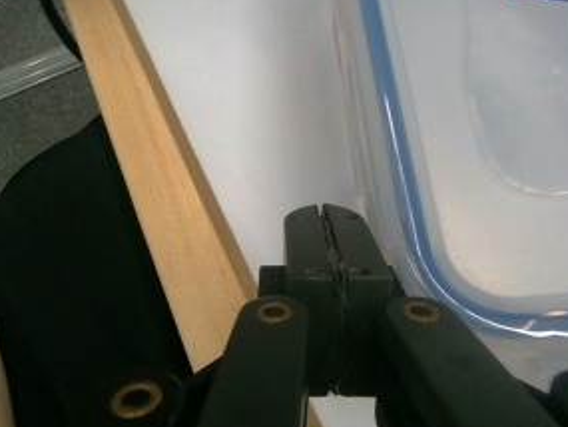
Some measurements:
Is the spot at [196, 222] or is the spot at [417, 334] the farther one from the camera?
The spot at [196, 222]
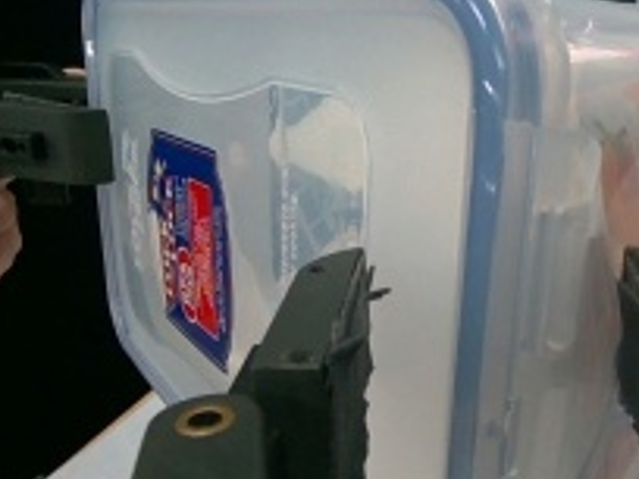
Is the spot at [289, 176] or is the spot at [186, 417] the farther one from the camera?
The spot at [289, 176]
